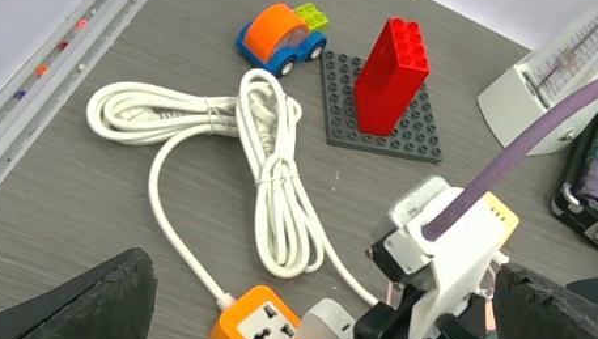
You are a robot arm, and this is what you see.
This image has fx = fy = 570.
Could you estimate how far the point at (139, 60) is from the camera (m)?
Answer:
0.552 metres
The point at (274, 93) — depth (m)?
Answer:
0.483 metres
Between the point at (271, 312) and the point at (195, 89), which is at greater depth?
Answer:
The point at (195, 89)
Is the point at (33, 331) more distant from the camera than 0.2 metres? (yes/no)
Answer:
No
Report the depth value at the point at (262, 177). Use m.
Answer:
0.460 metres
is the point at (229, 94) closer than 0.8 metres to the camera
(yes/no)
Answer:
Yes
